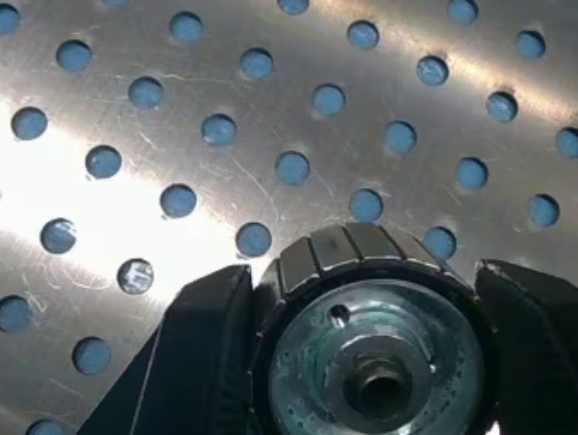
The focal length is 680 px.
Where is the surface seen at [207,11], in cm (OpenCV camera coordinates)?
(-1.7, -4.2, 13.6)

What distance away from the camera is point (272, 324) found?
0.09 meters

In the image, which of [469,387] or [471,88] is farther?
[471,88]

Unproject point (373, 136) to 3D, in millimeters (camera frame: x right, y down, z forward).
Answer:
(17, -17, 137)

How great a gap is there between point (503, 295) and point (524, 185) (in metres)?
0.06

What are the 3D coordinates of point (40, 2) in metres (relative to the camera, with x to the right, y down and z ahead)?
(-0.049, -0.043, 0.132)

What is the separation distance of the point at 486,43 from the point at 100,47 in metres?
0.08

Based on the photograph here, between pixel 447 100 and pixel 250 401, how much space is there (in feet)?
0.26

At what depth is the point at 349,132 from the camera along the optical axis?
0.14 metres

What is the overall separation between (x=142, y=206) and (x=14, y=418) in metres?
0.04

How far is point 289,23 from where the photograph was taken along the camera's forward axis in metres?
0.14

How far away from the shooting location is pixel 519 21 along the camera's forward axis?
0.479ft

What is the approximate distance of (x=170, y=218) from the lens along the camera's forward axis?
0.13 meters

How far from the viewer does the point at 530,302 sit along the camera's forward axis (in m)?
0.08

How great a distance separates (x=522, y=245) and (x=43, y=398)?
96mm

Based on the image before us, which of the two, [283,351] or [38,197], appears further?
[38,197]

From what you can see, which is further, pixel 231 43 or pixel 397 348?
pixel 231 43

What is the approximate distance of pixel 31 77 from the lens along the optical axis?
12.9cm

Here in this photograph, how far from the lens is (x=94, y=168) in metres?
0.13

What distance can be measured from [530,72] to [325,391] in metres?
0.09

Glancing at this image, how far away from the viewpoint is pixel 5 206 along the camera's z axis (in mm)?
123
